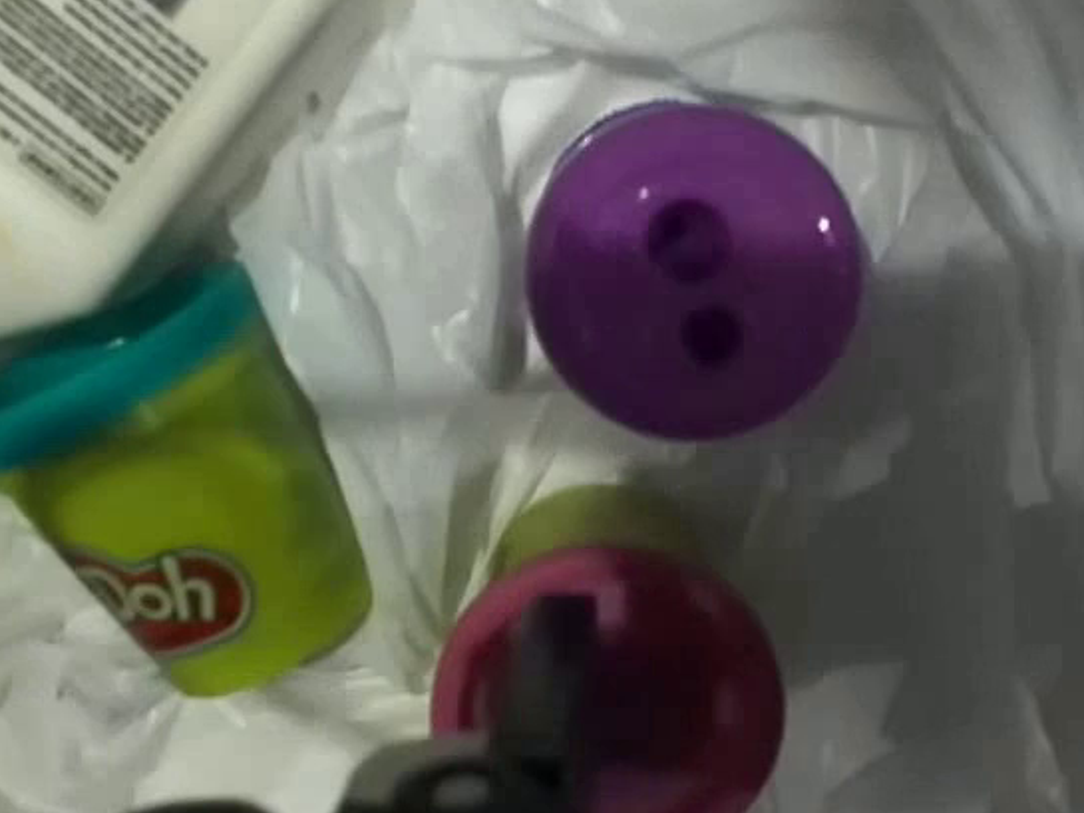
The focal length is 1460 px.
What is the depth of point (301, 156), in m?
0.223
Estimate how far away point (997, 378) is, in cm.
23.1
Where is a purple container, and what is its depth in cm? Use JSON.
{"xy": [689, 235], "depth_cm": 19.4}
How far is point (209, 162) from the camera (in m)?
0.207
